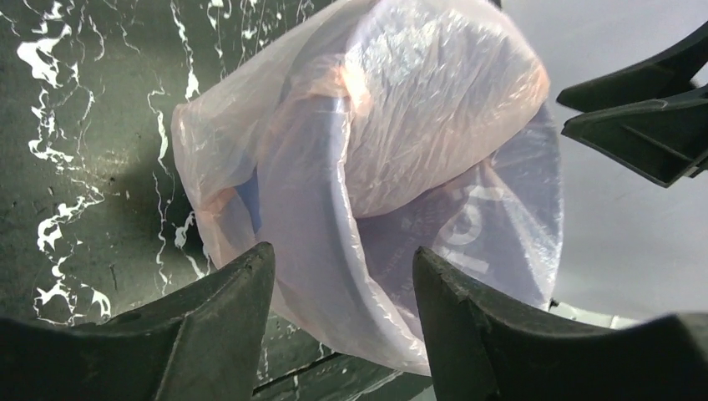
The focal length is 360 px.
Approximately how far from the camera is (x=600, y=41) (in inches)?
28.51

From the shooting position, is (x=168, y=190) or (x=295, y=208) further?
(x=168, y=190)

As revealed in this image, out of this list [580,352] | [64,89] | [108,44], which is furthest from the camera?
[108,44]

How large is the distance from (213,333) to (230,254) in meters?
0.15

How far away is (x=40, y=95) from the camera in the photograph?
1.004 feet

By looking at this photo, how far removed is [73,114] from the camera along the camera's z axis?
0.32 meters

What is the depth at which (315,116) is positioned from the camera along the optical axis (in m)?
0.16

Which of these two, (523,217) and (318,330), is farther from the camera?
(523,217)

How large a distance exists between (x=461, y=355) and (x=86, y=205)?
35.6 cm

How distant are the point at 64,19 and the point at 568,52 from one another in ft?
2.87

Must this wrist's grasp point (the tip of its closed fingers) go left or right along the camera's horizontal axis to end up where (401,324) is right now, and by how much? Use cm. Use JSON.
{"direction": "right", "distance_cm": 2.8}

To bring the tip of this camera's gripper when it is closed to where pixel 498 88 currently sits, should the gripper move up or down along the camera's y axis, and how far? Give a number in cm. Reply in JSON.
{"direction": "up", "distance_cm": 10.6}

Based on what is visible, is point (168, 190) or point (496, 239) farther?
point (168, 190)

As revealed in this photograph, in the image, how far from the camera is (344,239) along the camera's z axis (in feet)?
0.51

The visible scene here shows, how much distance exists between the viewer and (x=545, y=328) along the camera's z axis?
63mm

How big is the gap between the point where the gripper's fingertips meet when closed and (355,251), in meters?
0.01

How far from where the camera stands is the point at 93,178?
326mm

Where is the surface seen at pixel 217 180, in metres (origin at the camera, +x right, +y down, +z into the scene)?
(-0.079, -0.014, 0.220)

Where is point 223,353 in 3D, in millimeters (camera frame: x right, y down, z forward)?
(-30, 36, 87)

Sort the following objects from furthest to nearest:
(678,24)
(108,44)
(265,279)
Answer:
(678,24) → (108,44) → (265,279)

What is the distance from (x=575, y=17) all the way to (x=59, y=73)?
903 millimetres

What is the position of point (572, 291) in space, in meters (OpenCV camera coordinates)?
(0.514, 0.199, 0.817)

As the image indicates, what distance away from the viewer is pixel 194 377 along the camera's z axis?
0.07m

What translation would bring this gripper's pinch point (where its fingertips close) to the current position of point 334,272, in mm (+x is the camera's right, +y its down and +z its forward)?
(-4, 14, 17)

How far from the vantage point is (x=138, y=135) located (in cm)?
35.1

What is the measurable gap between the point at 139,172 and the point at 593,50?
33.74 inches

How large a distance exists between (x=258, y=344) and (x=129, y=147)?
0.31m
